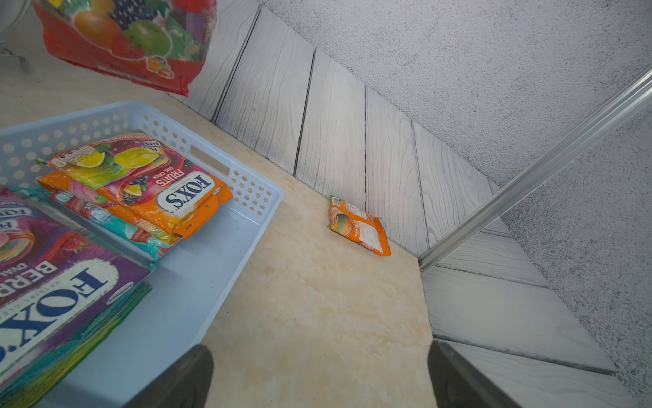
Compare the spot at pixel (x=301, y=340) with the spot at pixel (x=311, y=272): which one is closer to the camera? spot at pixel (x=301, y=340)
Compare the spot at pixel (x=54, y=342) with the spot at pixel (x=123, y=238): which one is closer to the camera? spot at pixel (x=54, y=342)
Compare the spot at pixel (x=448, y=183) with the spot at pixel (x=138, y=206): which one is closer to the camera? spot at pixel (x=138, y=206)
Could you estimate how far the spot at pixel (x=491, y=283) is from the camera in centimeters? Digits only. 48.3
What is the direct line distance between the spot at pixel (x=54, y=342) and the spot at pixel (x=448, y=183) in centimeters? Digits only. 63.9
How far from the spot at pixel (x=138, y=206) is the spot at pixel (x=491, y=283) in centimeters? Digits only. 62.6
